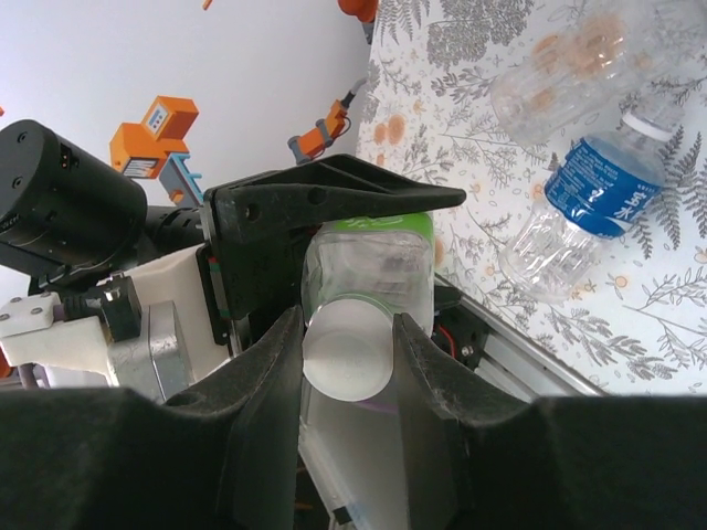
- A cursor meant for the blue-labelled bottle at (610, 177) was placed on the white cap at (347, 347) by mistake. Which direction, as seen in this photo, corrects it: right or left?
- Right
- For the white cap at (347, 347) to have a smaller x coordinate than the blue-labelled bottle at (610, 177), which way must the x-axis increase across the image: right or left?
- Right
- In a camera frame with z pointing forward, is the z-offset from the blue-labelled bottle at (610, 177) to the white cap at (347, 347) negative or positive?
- Negative
